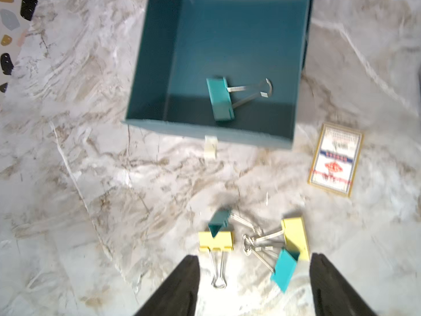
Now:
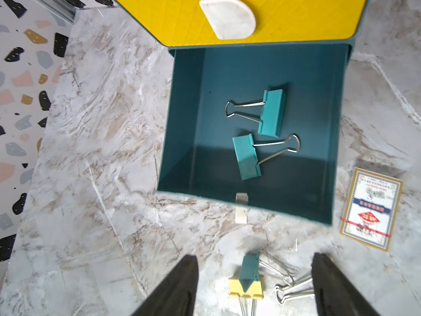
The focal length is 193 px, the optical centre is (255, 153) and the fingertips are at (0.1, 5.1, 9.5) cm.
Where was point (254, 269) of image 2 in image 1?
[223, 218]
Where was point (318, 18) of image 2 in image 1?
out of view
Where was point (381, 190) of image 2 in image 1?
[345, 141]
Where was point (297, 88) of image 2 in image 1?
[270, 38]
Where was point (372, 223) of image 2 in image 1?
[336, 172]
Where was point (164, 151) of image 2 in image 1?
[134, 86]
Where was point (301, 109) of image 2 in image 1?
[274, 59]
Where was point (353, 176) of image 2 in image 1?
[321, 131]
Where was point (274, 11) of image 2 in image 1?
out of view
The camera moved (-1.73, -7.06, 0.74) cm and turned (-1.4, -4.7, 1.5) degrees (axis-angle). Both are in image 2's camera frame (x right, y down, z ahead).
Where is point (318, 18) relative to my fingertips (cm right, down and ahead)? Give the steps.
Same point in image 1: out of view, so can't triangulate
Depth ≈ 14.3 cm
Right of the camera ≈ 4.6 cm
Down from the camera ≈ -9.4 cm
From the fingertips = (right, down, depth) - fingertips = (4.6, -9.4, 14.3) - (0.1, 5.1, 9.5) = (4.5, -14.5, 4.8) cm
Between the fingers? no
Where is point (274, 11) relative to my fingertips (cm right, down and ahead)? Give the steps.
Same point in image 1: out of view, so can't triangulate
Depth ≈ 14.3 cm
Right of the camera ≈ 1.4 cm
Down from the camera ≈ -9.9 cm
From the fingertips = (right, down, depth) - fingertips = (1.4, -9.9, 14.3) - (0.1, 5.1, 9.5) = (1.3, -15.0, 4.8) cm
Between the fingers? no
